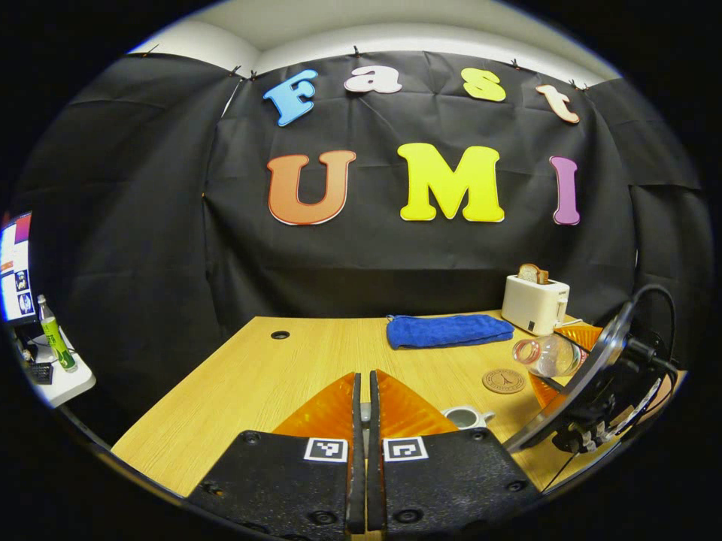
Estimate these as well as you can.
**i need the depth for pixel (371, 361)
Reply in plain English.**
It's about 49.3 cm away.

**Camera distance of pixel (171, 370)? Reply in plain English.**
Maybe 55.0 cm.

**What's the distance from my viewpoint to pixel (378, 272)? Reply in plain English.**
I'd say 72.9 cm.

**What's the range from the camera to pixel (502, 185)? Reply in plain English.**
About 64.7 cm.

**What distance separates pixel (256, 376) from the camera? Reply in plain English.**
40.0 cm.

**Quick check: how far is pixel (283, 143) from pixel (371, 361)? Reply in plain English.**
About 84.1 cm apart.

